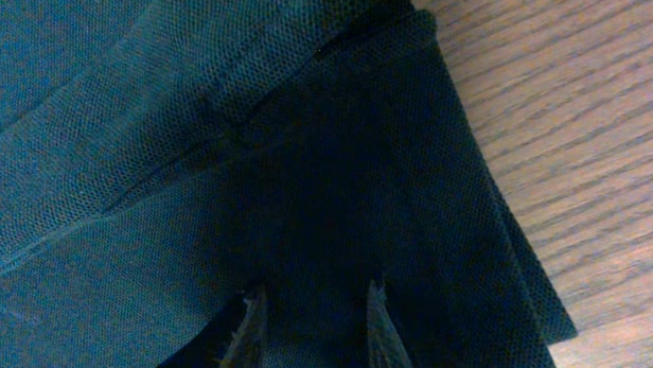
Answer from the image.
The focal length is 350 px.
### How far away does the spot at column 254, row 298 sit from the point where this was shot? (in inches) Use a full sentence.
The spot at column 254, row 298 sits 3 inches from the camera.

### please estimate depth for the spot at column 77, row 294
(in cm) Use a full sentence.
In camera coordinates, the spot at column 77, row 294 has a depth of 11 centimetres.

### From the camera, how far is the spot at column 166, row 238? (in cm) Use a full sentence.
Seen from the camera, the spot at column 166, row 238 lies at a depth of 10 centimetres.

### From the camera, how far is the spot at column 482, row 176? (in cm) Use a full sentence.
The spot at column 482, row 176 appears at a camera distance of 9 centimetres.

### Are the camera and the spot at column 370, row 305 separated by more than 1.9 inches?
Yes

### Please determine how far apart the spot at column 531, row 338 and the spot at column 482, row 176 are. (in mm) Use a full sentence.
The estimated distance from the spot at column 482, row 176 to the spot at column 531, row 338 is 42 millimetres.

